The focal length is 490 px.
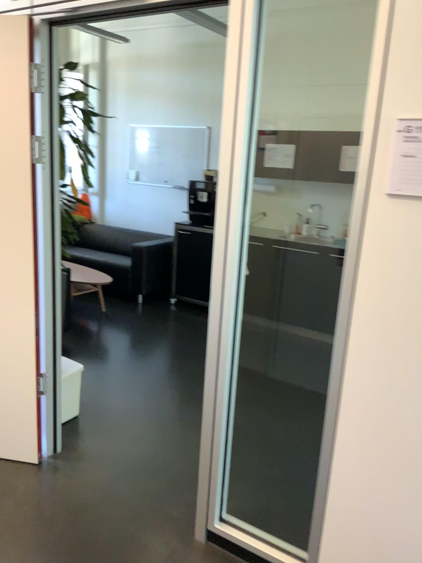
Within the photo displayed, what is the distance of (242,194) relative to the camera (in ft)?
5.67

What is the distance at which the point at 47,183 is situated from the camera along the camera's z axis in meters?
2.24

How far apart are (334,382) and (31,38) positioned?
1862mm

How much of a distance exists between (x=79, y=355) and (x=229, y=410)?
2.19m

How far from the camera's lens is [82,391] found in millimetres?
3287

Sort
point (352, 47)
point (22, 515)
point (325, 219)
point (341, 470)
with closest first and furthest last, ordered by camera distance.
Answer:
point (341, 470)
point (22, 515)
point (352, 47)
point (325, 219)

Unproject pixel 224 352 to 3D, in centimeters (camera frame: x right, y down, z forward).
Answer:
(5, 27, 188)

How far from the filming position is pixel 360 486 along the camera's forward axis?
166 cm

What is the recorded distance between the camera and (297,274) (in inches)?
179

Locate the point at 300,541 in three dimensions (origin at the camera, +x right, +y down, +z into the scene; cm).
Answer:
(38, 110, 210)

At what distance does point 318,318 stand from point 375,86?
3.28 metres

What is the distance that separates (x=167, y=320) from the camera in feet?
15.7

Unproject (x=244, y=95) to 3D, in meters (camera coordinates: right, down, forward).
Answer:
(0.11, -0.63, 1.65)

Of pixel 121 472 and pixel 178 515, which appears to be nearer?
pixel 178 515

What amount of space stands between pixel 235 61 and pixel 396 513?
1.58 m

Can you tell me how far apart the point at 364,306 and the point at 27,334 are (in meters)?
1.61

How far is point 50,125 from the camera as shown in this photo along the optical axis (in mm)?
2235

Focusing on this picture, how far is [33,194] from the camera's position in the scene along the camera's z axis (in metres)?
2.21

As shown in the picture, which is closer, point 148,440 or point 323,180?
point 148,440

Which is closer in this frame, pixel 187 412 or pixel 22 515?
pixel 22 515

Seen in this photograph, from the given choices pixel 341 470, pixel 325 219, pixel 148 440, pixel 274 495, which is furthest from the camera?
pixel 325 219

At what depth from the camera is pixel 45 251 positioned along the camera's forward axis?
232cm

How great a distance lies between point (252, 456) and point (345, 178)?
9.32ft
